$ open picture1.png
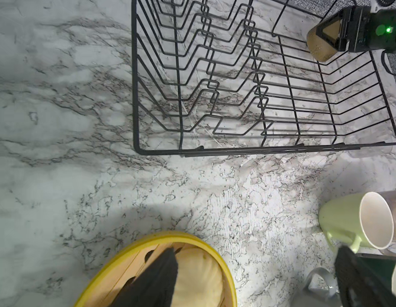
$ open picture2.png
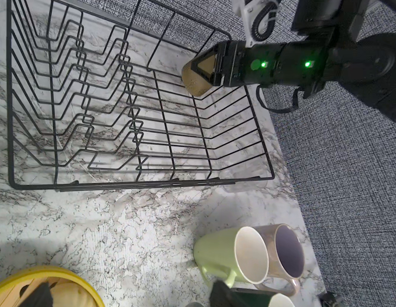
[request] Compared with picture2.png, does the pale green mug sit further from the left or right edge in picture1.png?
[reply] Left.
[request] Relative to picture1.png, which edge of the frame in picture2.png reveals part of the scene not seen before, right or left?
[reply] Right.
